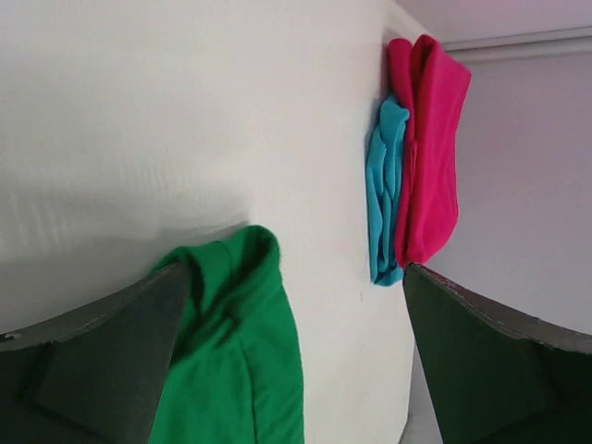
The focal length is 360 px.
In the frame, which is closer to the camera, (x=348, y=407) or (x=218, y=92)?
(x=218, y=92)

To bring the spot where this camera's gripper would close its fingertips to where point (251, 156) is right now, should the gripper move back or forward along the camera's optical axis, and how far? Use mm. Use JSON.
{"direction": "forward", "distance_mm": 48}

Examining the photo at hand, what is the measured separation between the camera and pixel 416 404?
79.0 cm

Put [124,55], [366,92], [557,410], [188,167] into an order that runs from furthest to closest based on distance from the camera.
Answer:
[366,92]
[188,167]
[124,55]
[557,410]

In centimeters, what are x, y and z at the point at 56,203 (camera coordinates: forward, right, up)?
(11.7, -7.7, 0.9)

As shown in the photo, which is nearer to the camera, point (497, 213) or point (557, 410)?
point (557, 410)

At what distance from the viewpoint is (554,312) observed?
0.608 meters

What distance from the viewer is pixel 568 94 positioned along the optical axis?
526 mm

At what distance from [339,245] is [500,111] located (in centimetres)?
43.9

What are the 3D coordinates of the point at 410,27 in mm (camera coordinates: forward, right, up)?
(399, 128, 226)

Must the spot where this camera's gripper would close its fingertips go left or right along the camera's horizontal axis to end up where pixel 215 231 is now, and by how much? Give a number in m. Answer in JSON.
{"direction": "left", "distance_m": 0.038}

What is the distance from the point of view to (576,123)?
53.0cm

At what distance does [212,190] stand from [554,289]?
2.119 feet

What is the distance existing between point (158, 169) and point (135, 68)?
0.125 ft

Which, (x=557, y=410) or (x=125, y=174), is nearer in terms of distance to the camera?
(x=557, y=410)

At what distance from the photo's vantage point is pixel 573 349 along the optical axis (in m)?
0.061

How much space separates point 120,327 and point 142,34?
107 millimetres

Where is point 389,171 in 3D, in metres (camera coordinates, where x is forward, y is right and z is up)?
(0.346, 0.090, 0.056)

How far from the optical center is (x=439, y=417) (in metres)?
0.112

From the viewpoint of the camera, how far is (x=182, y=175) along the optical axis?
0.160 meters

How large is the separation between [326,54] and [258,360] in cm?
20.5

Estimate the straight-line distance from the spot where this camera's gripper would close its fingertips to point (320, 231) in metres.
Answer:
0.135

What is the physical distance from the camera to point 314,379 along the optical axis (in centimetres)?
31.2

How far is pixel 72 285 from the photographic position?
12.5 centimetres

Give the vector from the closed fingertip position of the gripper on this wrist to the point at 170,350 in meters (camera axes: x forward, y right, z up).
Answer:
(-0.019, -0.043, -0.026)

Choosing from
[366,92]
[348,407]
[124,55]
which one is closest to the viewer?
[124,55]

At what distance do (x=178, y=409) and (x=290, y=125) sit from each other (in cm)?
16.6
